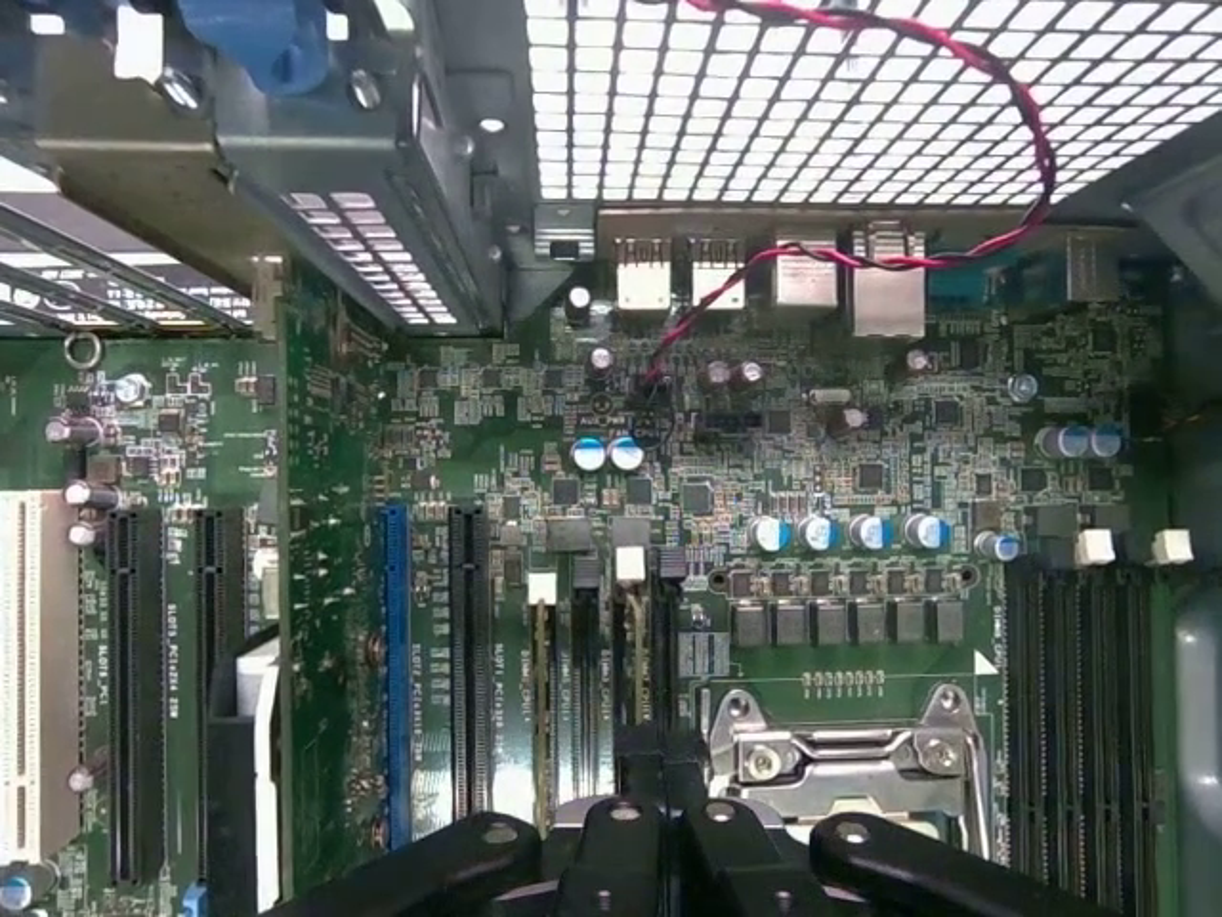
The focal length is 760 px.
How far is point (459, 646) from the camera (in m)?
0.188
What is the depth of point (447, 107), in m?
0.109
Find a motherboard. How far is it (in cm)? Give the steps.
Pixel: (821, 549)
Edge pixels: (75, 593), (1160, 589)
Apparent size = √((1160 − 75)² + (593 − 589)²) = 1085 px
True size ≈ 28.0 cm
Depth = focal length × true size ÷ apparent size = 760 × 28.0 ÷ 1085 = 19.6 cm
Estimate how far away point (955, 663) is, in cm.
19.8
